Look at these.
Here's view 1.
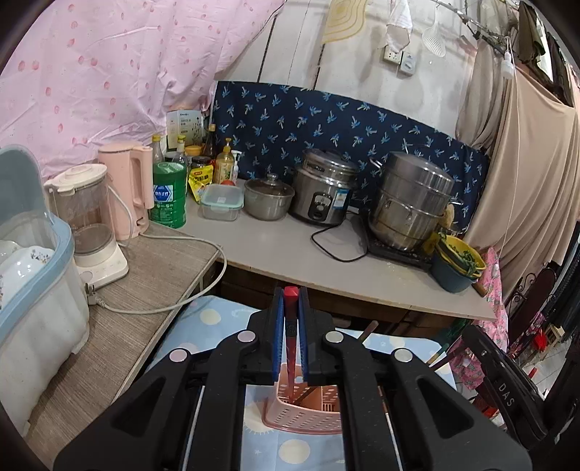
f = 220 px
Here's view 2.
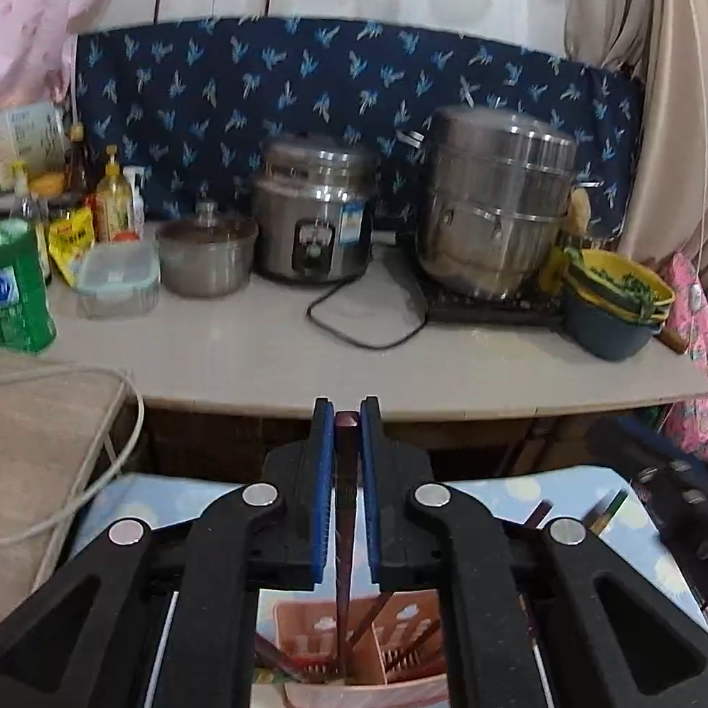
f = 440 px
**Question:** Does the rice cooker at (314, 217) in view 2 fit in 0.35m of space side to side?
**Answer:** Yep.

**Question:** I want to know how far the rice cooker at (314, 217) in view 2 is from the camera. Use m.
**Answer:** That's 0.755m.

